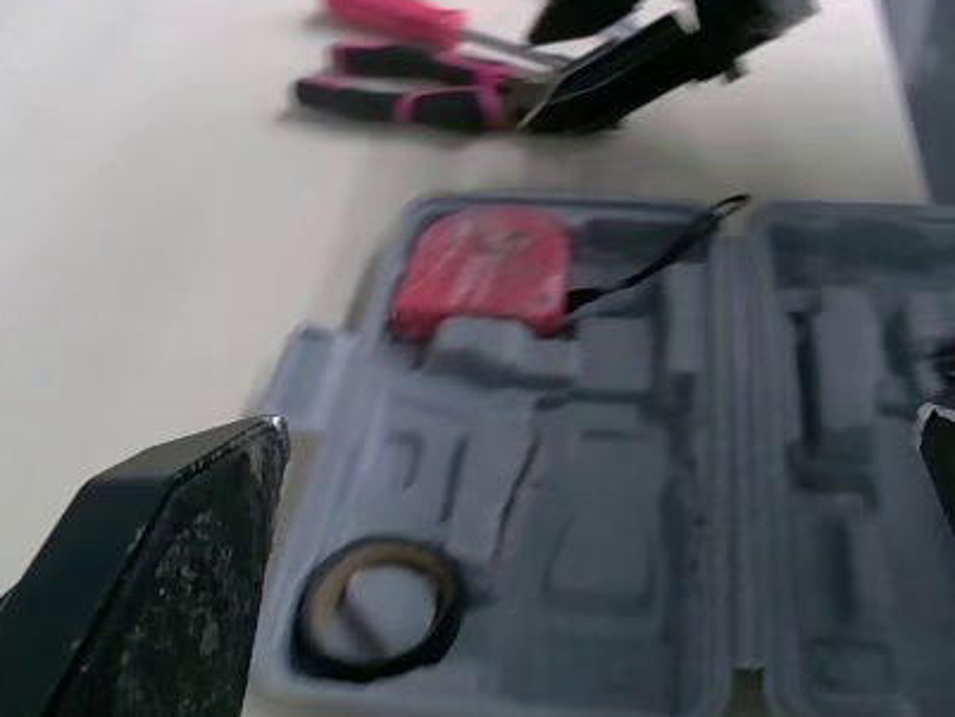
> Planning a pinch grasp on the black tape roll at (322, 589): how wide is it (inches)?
around 1.6 inches
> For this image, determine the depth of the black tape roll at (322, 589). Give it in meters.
around 0.240 meters
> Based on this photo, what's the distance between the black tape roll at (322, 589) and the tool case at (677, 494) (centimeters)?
around 9.9 centimeters
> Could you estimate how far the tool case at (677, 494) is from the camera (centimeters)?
around 26.1 centimeters
